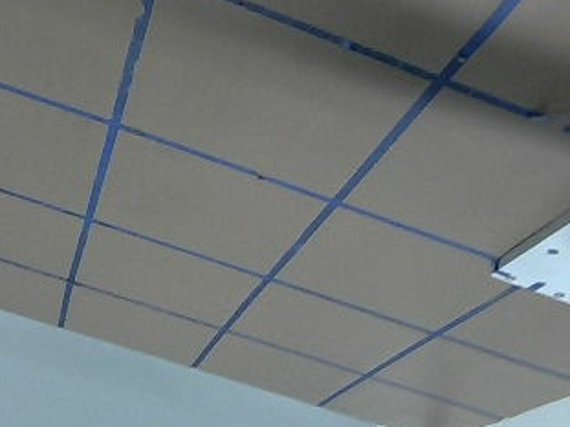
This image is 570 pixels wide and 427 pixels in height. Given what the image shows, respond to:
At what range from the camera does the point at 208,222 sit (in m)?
0.998

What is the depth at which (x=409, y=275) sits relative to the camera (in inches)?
39.68

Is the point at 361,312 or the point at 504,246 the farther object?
the point at 361,312

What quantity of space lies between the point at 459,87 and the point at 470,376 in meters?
0.675

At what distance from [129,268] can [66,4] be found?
537mm

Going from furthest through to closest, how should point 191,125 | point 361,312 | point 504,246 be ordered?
point 361,312, point 504,246, point 191,125

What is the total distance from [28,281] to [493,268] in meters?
0.721

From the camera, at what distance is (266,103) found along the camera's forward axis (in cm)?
76.4

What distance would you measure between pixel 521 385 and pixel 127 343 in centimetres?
65.2

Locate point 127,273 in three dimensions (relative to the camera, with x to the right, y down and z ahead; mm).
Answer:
(-220, 84, 1191)

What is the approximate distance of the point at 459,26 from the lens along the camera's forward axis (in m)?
0.625

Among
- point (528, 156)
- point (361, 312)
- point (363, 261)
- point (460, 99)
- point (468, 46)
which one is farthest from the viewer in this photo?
point (361, 312)

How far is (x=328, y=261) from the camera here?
3.343 ft

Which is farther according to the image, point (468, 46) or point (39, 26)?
point (39, 26)

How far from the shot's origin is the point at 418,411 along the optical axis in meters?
1.446

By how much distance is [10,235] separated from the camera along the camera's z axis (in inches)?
45.60

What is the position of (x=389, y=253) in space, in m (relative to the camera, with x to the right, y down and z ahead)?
(0.119, 0.046, 0.971)

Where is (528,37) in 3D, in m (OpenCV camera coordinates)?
(0.178, -0.129, 0.621)

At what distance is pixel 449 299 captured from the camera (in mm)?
1046

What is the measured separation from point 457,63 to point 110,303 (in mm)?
802

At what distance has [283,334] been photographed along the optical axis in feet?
4.169

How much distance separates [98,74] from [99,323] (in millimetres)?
714

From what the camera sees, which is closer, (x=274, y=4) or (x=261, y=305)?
(x=274, y=4)
